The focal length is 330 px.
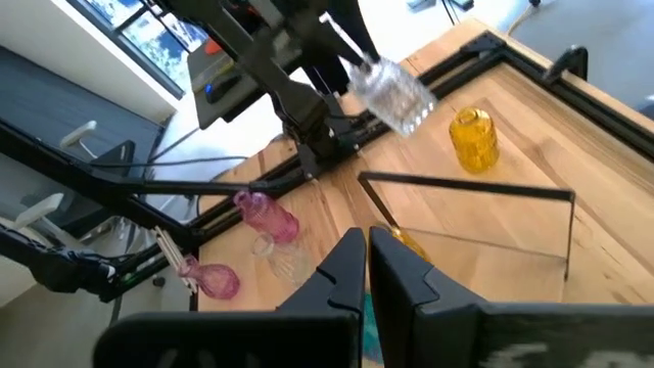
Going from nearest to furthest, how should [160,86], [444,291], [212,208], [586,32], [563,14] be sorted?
[444,291]
[212,208]
[586,32]
[563,14]
[160,86]

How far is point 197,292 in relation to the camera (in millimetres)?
662

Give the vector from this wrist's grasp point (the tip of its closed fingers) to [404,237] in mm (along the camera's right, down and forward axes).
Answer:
(68, 40, 263)

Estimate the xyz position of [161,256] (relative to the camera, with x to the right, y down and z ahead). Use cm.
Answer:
(-40.3, 16.7, 77.8)

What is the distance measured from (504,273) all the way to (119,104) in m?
3.69

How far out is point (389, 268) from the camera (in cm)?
7.5

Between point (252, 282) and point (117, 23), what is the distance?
11.593ft

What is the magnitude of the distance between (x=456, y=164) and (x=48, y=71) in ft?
11.62

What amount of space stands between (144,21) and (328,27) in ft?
11.96

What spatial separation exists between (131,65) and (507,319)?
3.78 meters

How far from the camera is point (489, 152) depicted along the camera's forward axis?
0.47 meters

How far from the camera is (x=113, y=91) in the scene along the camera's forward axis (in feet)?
10.15

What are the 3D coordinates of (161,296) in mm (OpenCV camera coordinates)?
(-1046, 683, 2018)

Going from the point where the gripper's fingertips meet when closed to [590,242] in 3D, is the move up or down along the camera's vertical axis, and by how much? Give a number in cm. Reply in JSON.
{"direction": "down", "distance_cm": 5.0}

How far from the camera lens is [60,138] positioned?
95.64 inches

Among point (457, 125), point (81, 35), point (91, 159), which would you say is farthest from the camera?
point (81, 35)

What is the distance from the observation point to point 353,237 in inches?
3.71

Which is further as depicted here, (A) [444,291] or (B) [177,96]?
(B) [177,96]

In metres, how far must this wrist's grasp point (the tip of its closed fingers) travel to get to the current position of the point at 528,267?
0.34

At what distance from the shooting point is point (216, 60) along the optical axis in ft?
3.67

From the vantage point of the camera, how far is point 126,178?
1.912ft

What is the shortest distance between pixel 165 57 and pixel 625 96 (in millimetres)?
3664

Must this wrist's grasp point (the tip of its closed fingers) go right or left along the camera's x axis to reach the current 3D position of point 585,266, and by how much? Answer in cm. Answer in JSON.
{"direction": "right", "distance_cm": 27.8}

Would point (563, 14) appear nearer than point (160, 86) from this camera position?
Yes

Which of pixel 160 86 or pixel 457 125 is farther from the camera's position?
pixel 160 86

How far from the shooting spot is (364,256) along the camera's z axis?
0.08 metres

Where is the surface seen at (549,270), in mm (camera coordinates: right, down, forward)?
(231, 92, 354)
